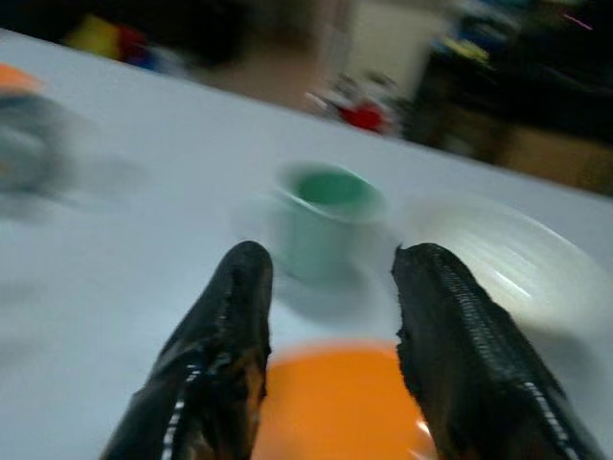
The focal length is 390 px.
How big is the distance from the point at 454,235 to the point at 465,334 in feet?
1.08

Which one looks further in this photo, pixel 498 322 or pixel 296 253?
pixel 296 253

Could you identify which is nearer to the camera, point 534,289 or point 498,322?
point 498,322

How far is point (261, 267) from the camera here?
81 mm

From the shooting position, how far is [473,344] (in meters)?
0.06

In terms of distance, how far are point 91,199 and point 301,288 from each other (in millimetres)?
229

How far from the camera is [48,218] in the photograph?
351mm

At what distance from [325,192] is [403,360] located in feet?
0.89

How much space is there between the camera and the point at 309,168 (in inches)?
13.62

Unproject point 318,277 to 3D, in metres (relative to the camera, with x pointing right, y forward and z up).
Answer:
(0.010, 0.331, -0.043)

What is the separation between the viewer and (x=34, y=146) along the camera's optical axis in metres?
0.38

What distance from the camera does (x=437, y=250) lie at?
0.09 meters

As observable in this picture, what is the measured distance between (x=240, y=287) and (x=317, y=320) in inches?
9.63

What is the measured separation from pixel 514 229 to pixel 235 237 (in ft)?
0.86

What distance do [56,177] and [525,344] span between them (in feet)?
1.49

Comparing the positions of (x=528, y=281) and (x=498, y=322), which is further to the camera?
(x=528, y=281)

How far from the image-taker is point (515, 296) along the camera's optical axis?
338 millimetres

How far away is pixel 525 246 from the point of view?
35.2 cm

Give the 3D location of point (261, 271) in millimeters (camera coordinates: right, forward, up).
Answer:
(-9, 80, -9)

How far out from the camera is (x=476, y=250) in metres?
0.37

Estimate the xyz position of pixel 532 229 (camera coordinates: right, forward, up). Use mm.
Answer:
(207, 353, -3)
